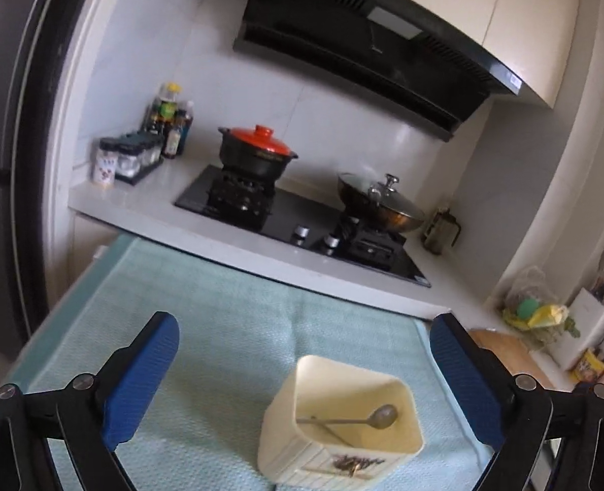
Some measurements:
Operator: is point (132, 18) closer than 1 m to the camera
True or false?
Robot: true
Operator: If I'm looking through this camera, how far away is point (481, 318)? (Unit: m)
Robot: ~0.829 m
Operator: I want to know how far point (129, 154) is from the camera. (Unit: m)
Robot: ~0.676 m
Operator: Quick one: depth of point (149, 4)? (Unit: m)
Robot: ~0.535 m
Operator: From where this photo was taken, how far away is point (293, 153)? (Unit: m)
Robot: ~0.915 m
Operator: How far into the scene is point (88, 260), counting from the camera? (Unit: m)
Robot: ~0.661 m
